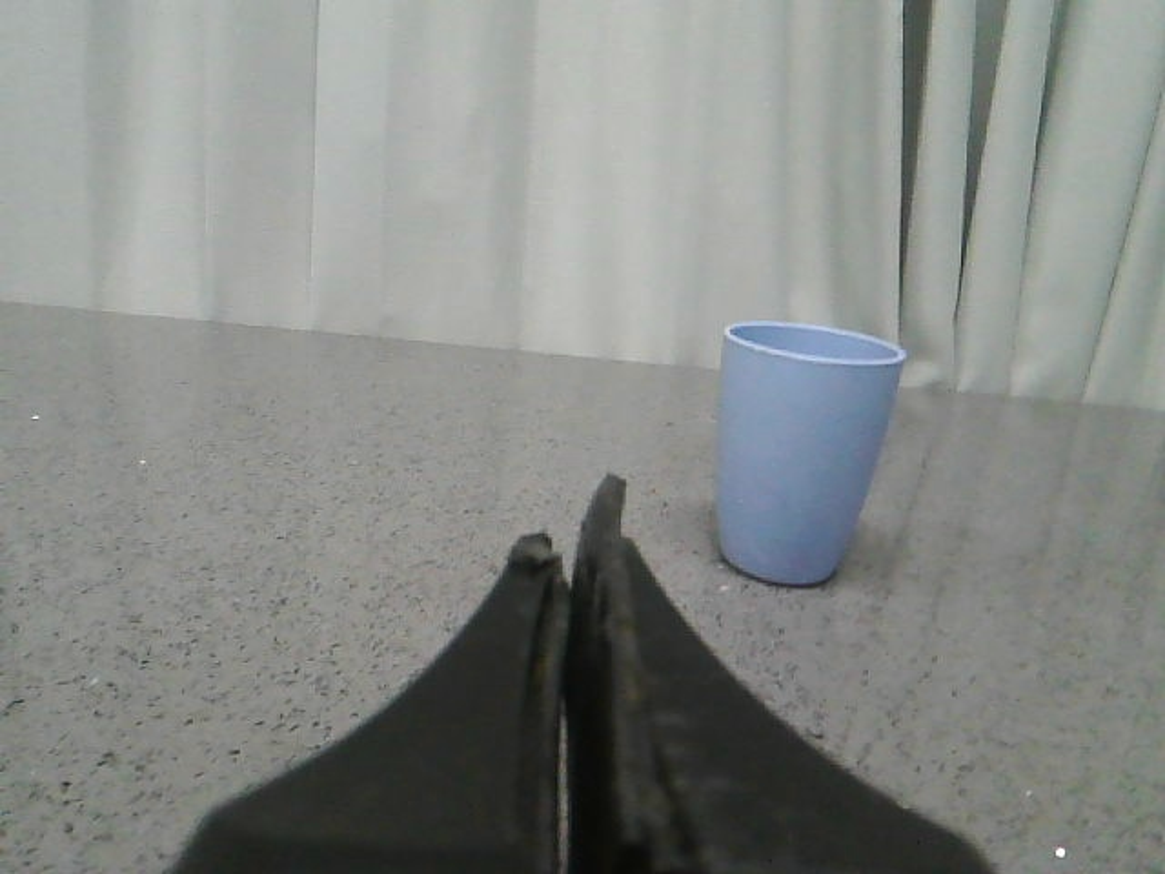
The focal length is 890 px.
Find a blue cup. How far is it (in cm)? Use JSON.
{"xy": [807, 390], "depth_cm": 36.4}
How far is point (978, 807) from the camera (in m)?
0.270
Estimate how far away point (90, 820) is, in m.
0.231
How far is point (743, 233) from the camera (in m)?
0.779
